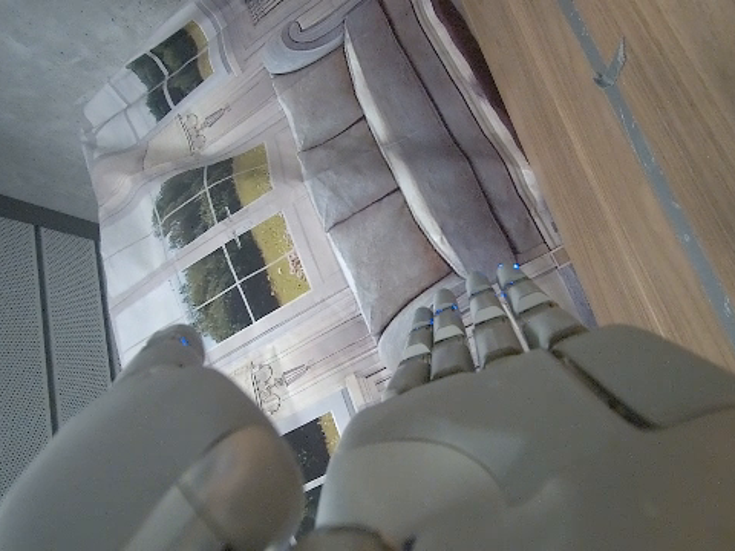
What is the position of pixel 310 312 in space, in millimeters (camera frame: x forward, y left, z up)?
(599, 96, -61)

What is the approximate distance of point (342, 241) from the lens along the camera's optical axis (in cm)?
59.0

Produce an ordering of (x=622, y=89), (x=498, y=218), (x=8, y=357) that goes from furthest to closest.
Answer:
(x=8, y=357) → (x=498, y=218) → (x=622, y=89)

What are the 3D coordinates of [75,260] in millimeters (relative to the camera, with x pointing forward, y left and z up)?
(1413, 1093, 46)

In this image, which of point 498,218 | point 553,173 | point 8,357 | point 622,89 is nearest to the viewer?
point 622,89

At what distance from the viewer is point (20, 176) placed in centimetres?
124.8

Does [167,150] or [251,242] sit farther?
[167,150]

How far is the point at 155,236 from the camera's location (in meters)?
0.733

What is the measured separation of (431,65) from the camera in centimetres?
64.0

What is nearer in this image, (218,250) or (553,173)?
(553,173)

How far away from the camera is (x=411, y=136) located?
2.024 ft

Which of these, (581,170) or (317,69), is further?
(317,69)

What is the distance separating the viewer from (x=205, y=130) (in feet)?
2.613

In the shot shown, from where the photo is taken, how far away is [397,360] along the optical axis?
53.6cm

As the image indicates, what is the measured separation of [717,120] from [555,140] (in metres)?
0.239

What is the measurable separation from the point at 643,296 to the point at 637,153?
0.130m

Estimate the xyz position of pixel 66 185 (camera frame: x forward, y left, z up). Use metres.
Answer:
(1.331, 1.050, 0.286)

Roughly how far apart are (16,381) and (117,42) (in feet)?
3.100

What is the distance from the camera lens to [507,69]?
496 mm

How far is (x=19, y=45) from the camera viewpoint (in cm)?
90.8

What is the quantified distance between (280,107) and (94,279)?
1.171 m

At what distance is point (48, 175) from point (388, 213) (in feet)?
4.303

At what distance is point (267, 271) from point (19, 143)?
104.2 centimetres
